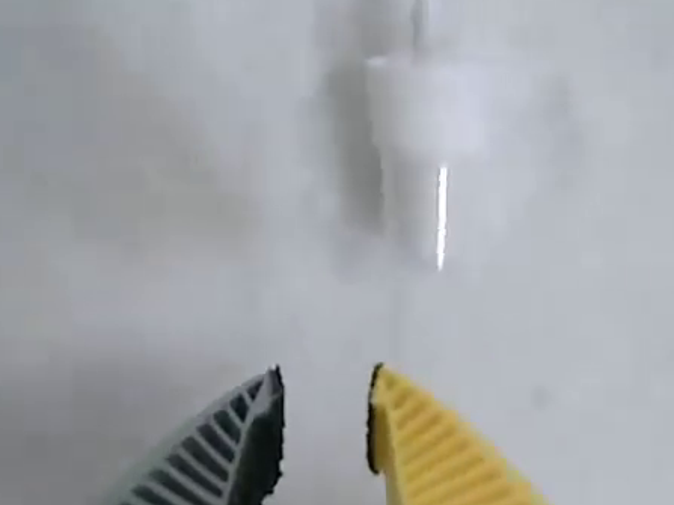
Give me the depth of point (27, 445). Measure in centimetres. Answer in a sentence.

The depth is 17.5 centimeters.

What depth would a depth sensor at the camera report for point (154, 86) in centimetres? Tell me briefly.

Around 15.0 centimeters.

How far from the camera would you say point (282, 246) is in centimetres? Answer in a sentence.

I'd estimate 15.9 centimeters.

